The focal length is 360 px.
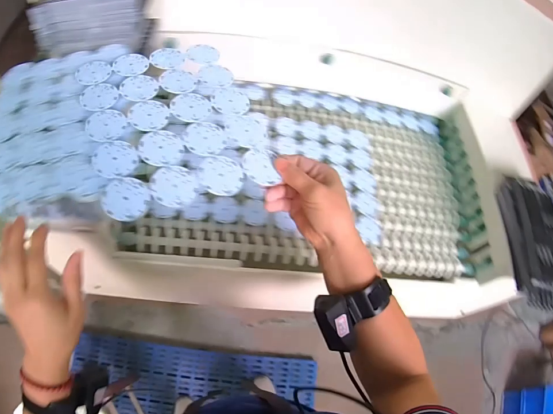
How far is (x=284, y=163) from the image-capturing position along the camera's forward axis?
38.5 cm

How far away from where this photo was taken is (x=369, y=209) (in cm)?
65.4

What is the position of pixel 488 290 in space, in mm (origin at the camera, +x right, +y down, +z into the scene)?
(477, 155, 663)

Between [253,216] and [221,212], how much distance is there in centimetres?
5.3

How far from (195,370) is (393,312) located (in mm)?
1147

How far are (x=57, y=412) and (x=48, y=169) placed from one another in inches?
10.70

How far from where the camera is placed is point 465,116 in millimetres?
730

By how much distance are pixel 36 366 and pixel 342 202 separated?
0.367 m

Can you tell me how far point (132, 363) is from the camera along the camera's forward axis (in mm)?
1253

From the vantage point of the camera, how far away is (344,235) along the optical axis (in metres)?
0.376

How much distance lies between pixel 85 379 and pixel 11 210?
24.4 centimetres

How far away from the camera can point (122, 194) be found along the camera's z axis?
1.058 feet

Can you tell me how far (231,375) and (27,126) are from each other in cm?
124.0

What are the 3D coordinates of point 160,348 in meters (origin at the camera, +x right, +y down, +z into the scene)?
(-0.468, 0.584, 1.319)

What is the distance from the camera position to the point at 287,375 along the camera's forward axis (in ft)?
4.437

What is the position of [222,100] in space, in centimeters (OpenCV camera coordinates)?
(-6.1, -13.1, 41.6)

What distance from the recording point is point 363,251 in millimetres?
381

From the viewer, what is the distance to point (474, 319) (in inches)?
65.52
